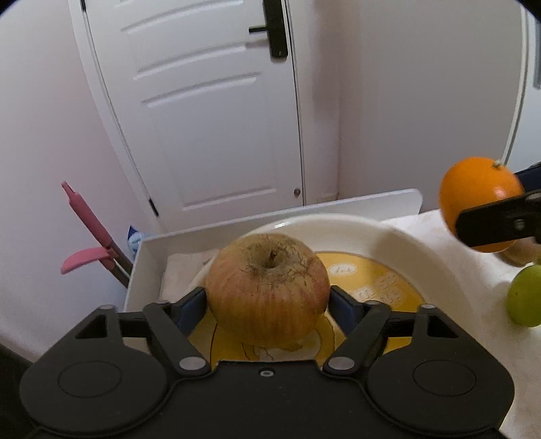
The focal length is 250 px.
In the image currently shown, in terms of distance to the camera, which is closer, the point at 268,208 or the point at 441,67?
the point at 441,67

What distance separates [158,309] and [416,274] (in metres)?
0.180

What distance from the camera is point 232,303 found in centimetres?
11.8

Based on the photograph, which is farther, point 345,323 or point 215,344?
point 215,344

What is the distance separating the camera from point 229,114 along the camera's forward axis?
0.951m

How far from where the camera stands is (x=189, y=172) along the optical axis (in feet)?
3.615

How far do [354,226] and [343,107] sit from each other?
95.6 centimetres

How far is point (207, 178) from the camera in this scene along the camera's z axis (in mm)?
1142

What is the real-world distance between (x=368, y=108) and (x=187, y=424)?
939mm

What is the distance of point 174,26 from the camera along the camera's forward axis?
64.8 centimetres

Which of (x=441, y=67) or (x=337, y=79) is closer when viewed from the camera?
(x=441, y=67)

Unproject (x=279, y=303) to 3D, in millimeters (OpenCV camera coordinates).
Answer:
(6, 33, 114)

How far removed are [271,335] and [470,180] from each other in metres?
0.131

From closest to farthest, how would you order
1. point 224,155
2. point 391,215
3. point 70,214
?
point 391,215 → point 70,214 → point 224,155

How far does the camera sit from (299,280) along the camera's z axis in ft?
0.392

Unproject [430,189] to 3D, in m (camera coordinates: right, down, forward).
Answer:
(0.427, -0.114, 0.554)

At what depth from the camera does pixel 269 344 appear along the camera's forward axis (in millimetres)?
124

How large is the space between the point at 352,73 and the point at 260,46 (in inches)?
14.24

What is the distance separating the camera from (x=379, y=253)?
19.3 cm

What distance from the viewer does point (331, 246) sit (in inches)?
8.15

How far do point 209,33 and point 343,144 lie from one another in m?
0.760

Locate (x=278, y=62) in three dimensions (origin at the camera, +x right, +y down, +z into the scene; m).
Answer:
(0.046, -0.670, 0.821)

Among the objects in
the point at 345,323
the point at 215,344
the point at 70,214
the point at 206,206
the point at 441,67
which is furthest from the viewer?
the point at 206,206
